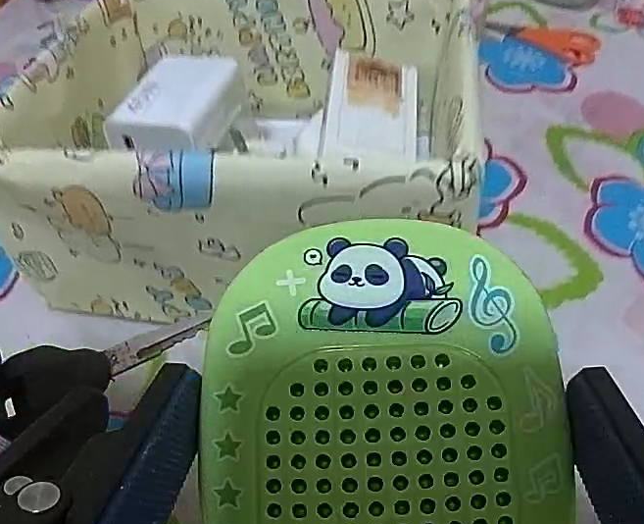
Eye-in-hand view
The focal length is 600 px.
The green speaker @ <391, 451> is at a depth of 10.9 centimetres.
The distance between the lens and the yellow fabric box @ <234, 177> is 18.4 centimetres.
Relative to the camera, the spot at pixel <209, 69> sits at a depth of 26.8 centimetres.
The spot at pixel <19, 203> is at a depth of 21.2 centimetres.
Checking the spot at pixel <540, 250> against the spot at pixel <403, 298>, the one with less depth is the spot at pixel <403, 298>.
